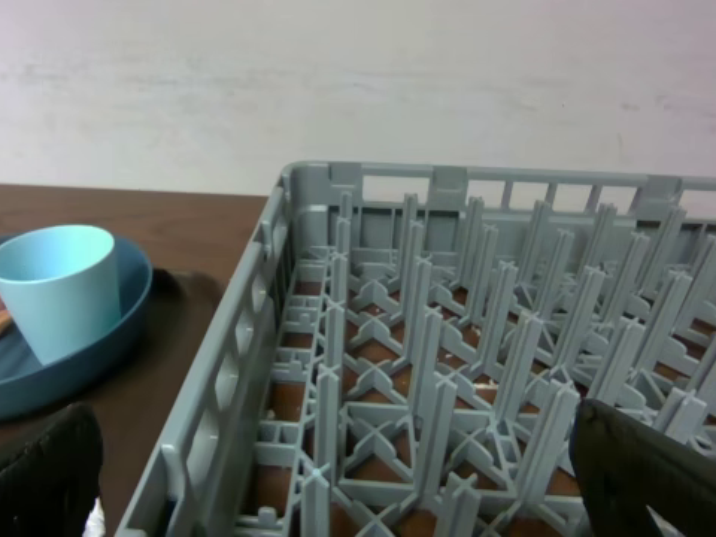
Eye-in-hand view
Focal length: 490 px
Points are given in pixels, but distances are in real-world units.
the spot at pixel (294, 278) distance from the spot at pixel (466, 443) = 20.3 centimetres
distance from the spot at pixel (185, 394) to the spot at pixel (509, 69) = 48.6 centimetres
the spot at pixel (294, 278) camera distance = 41.5 centimetres
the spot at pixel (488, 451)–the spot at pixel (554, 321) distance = 16.9 centimetres
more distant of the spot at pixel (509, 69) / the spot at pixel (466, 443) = the spot at pixel (509, 69)
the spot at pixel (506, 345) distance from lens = 37.0 centimetres
